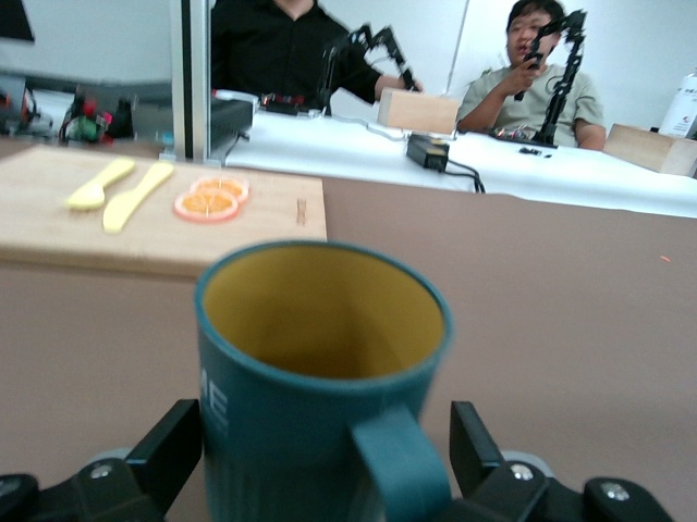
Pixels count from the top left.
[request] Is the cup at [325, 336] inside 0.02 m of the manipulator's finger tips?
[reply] No
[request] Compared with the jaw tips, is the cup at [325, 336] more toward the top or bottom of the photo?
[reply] Top
